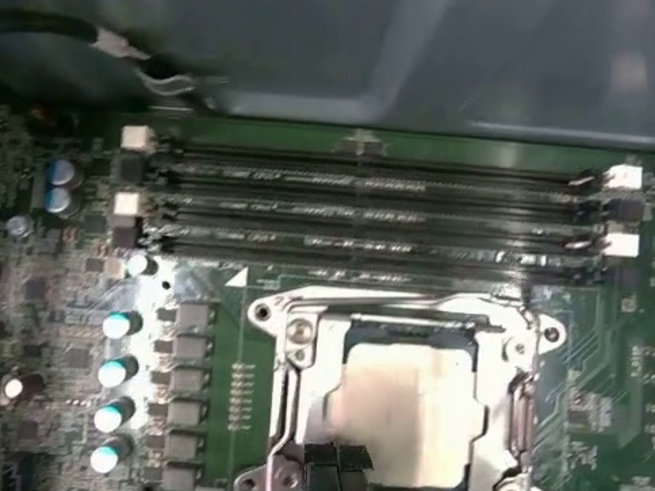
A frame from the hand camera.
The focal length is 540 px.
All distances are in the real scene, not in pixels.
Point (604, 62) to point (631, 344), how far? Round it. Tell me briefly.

0.10 m

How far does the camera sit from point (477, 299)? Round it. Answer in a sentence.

Its depth is about 0.18 m.

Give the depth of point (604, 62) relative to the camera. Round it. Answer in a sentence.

The camera is 0.13 m from point (604, 62).

